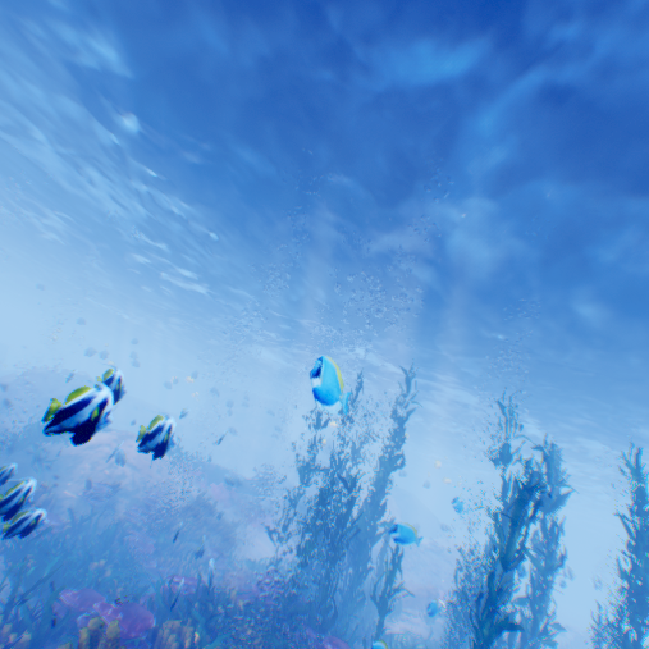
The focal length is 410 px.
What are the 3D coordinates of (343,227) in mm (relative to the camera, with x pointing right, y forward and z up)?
(690, 14478, 3420)

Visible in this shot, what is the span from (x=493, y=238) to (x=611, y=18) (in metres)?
6.19

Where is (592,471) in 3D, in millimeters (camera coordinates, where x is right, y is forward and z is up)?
(22925, 34403, -12616)

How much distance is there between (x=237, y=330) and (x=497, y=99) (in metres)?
26.1

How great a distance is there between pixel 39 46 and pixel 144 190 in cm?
577

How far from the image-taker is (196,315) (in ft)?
105

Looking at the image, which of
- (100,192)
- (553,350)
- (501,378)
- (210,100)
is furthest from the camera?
(501,378)

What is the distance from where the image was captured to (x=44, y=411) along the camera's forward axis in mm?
27364

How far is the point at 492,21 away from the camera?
725 centimetres

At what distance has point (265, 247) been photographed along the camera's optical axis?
17874 mm

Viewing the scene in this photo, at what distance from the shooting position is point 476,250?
42.9 ft

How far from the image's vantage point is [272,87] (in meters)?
10.2

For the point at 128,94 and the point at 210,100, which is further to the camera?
the point at 128,94

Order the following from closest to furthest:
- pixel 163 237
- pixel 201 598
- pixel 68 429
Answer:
pixel 68 429, pixel 201 598, pixel 163 237

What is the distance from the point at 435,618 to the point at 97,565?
13.5 meters

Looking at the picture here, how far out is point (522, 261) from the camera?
12807 mm

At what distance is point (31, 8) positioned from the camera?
1058 centimetres

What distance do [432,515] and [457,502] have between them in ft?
122

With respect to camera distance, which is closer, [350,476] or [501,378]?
[350,476]

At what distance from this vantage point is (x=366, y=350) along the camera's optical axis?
25631mm

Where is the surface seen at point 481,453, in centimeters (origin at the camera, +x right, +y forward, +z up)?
(1704, 4370, -1399)

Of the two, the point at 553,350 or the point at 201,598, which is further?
the point at 553,350

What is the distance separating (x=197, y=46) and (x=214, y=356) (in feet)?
123
